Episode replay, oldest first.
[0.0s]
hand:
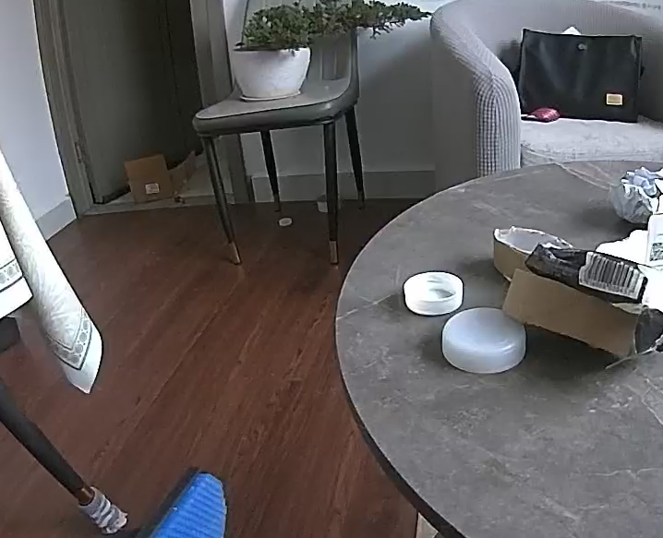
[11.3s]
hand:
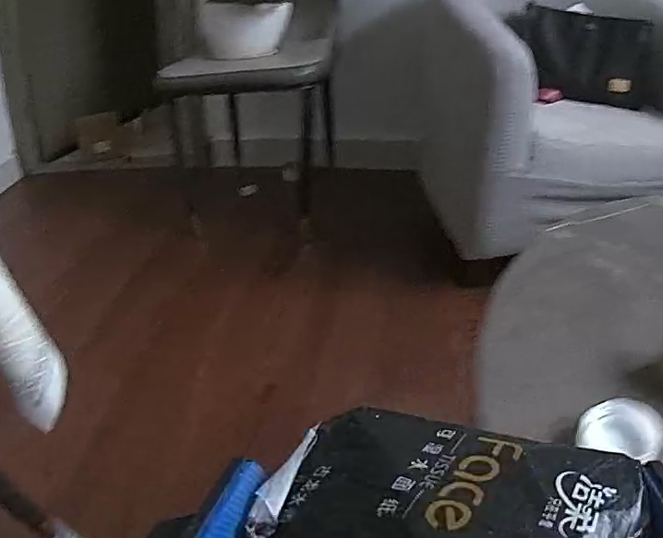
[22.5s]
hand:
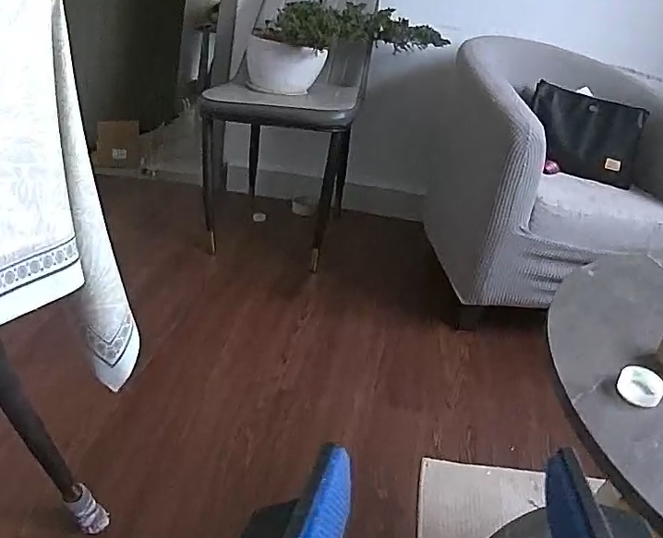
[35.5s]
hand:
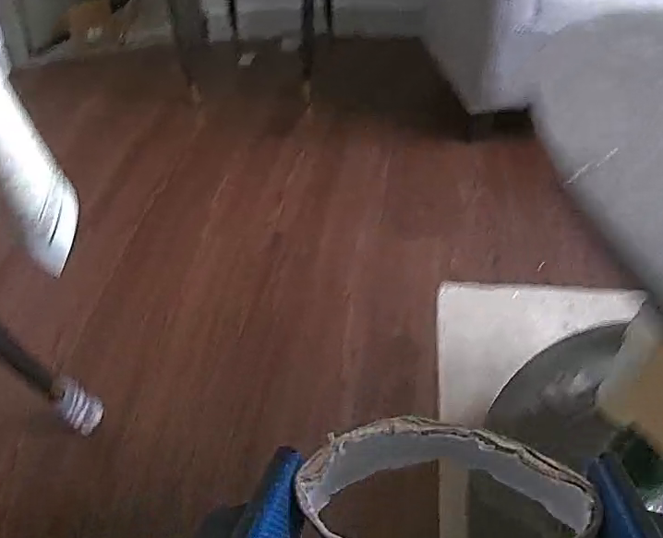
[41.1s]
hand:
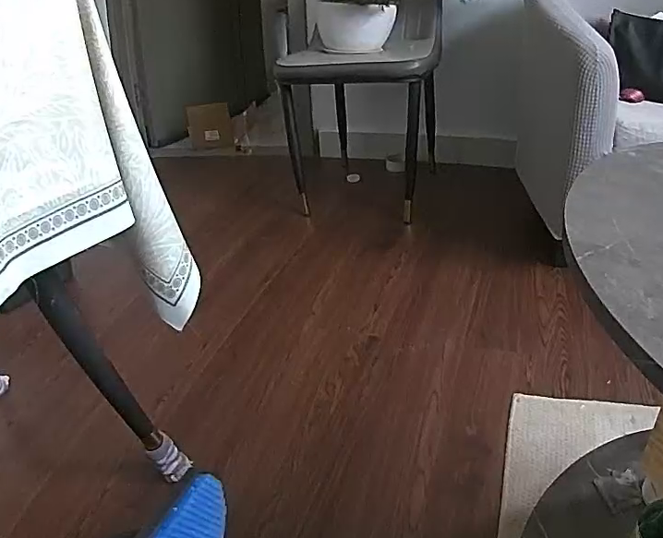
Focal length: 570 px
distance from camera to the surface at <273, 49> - 2796 mm
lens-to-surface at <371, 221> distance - 1545 mm
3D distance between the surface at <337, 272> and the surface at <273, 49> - 1897 mm
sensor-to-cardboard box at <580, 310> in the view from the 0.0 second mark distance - 228 mm
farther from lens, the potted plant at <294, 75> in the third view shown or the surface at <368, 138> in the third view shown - the surface at <368, 138> in the third view shown
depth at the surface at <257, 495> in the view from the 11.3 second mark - 107 mm
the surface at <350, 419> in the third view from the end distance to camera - 1038 mm
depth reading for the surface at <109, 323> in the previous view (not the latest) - 891 mm
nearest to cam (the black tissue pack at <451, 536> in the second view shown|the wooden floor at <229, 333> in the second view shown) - the black tissue pack
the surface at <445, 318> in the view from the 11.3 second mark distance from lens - 1122 mm
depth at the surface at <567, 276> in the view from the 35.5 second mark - 872 mm
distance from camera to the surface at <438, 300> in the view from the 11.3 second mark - 1172 mm
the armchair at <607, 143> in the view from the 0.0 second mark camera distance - 1081 mm
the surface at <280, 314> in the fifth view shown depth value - 1203 mm
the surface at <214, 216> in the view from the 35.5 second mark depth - 1063 mm
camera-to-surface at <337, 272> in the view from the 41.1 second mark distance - 1322 mm
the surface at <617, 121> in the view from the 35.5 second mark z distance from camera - 224 mm
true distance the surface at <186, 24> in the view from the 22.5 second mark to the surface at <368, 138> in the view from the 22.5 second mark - 1419 mm
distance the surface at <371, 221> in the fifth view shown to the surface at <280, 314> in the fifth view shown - 464 mm
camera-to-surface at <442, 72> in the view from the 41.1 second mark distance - 1749 mm
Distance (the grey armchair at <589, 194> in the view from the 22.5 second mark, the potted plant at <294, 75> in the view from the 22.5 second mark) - 819 mm
